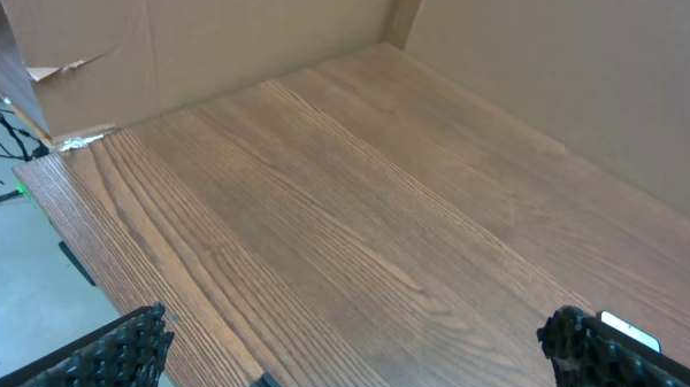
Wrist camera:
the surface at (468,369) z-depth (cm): 40.3
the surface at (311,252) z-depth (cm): 46.4
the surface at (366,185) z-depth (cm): 56.5
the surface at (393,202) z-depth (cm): 55.3
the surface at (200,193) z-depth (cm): 49.0
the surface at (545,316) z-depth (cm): 47.2
